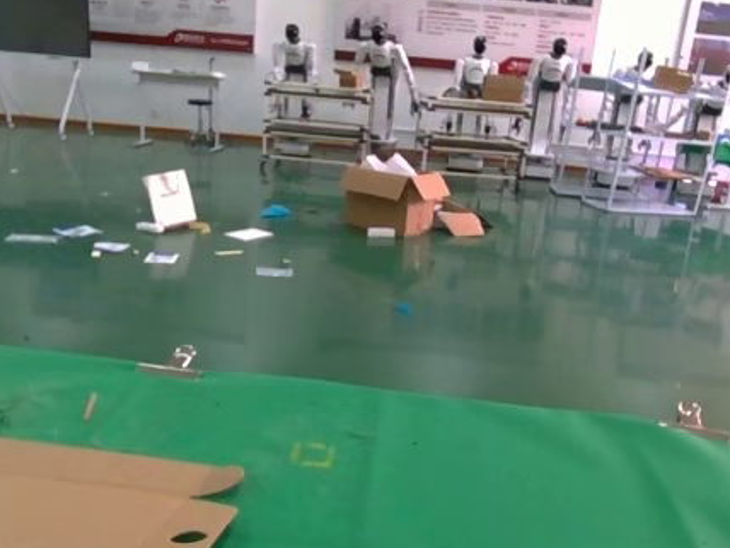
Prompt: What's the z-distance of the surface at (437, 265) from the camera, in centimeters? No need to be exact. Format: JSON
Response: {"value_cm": 394}

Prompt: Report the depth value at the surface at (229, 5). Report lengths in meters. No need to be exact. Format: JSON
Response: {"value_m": 5.78}

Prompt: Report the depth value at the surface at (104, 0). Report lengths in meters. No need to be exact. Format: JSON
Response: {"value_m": 5.86}

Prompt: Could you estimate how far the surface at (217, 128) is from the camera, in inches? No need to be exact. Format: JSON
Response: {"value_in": 241}

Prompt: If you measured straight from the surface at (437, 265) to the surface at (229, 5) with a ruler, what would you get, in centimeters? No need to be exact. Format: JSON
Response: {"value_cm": 330}

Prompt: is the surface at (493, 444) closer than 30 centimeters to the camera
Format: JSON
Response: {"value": false}

